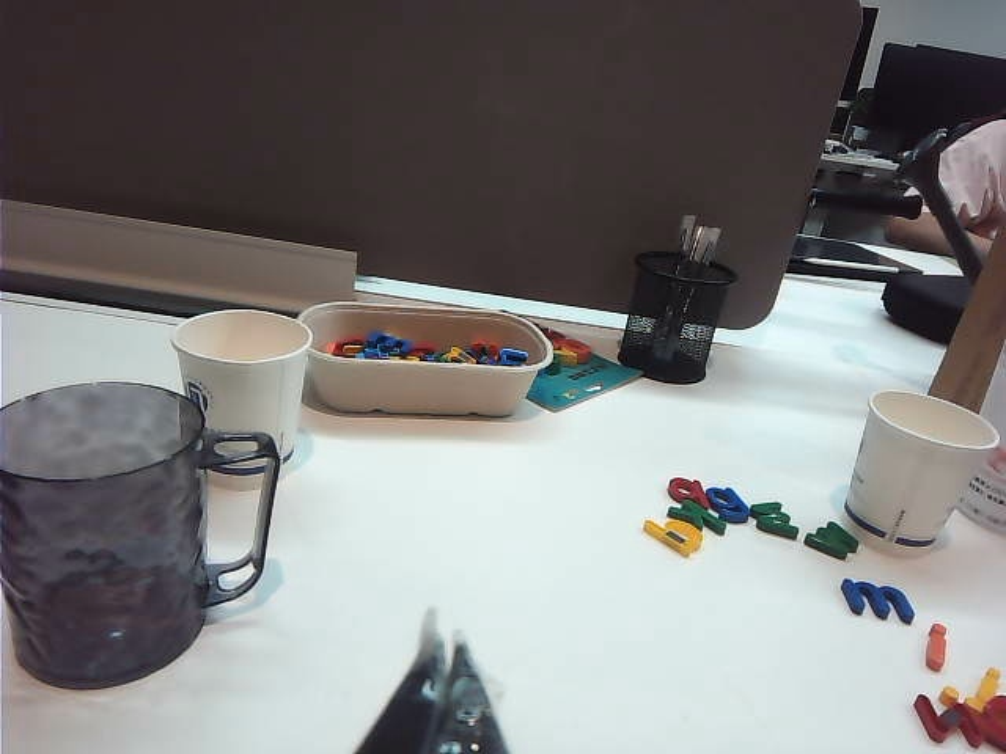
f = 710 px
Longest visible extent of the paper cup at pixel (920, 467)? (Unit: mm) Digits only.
101
